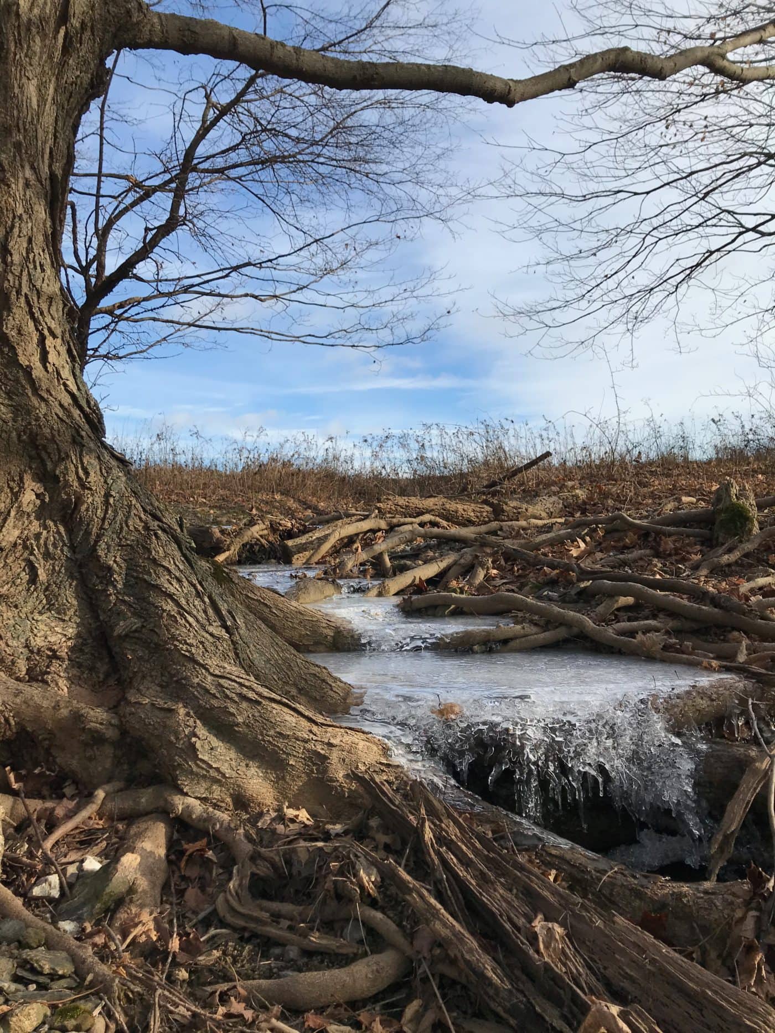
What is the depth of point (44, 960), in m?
2.455
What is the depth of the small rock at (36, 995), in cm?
231.2
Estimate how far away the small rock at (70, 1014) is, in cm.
225.4
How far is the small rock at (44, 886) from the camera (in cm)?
291.0
